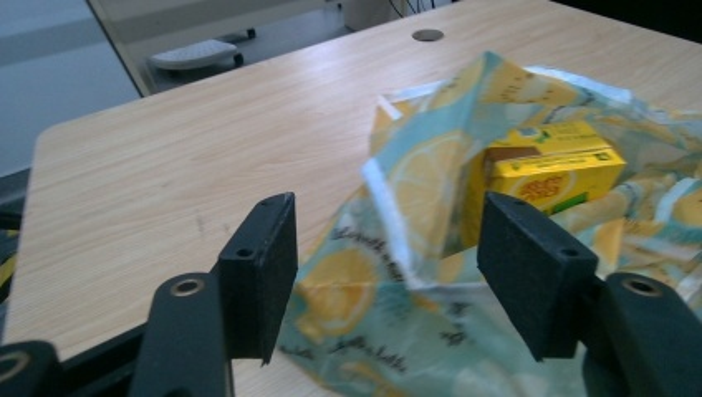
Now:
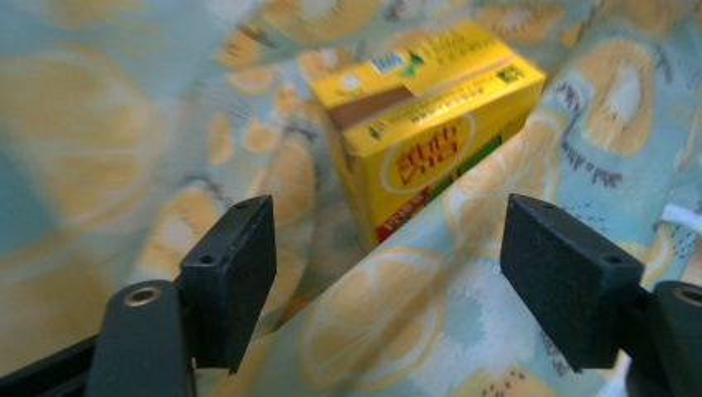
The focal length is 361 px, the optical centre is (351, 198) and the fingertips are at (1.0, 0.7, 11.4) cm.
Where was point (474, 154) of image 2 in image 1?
[567, 200]
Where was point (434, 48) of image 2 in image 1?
[558, 131]
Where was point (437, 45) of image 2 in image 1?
[560, 130]
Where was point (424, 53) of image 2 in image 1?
[551, 132]
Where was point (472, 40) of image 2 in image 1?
[583, 133]
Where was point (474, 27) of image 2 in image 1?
[586, 127]
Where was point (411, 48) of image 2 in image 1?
[543, 127]
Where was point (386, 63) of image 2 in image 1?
[527, 132]
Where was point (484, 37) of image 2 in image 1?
[591, 133]
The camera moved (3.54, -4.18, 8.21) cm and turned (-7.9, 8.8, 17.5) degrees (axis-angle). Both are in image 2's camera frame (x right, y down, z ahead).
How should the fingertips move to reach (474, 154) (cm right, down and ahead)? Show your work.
In image 1: (567, 200)
Lens distortion: small
With the camera's turn undone = (567, 200) rotated by (7.9, -8.8, -17.5) degrees = (486, 99)
Disparity in y = 99 - 154 = -55 px
Pixels from centre = 99 - 198 = -99 px
Depth = (focal length * move down - pixels from centre * move ahead) / disparity = (361 * (-4.18) - (-99) * 8.21) / (-55) = (-1508.98 - (-812.79)) / (-55) = -696.19 / (-55) = 12.7 cm
Right of the camera = (x - centre x) * depth / focal length = (474 - 351) * 12.7 / 361 = 4.3 cm
Down from the camera = (y - centre y) * depth / focal length = (154 - 198) * 12.7 / 361 = -1.5 cm
Offset = (right, down, depth) - fingertips = (4.3, -1.5, 12.7) - (1.0, 0.7, 11.4) = (3.3, -2.2, 1.3) cm
Would closing now pinch that exact spot? no
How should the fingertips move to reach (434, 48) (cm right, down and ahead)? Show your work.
In image 1: (558, 131)
Lens distortion: small, but the parallax is too slight for a reliable depth
Estimated depth ~ 11.9 cm
Right of the camera = (x - centre x) * depth / focal length = (434 - 351) * 11.9 / 361 = 2.7 cm
Down from the camera = (y - centre y) * depth / focal length = (48 - 198) * 11.9 / 361 = -4.9 cm
Offset = (right, down, depth) - fingertips = (2.7, -4.9, 11.9) - (1.0, 0.7, 11.4) = (1.7, -5.6, 0.5) cm
Would closing now pinch that exact spot? no
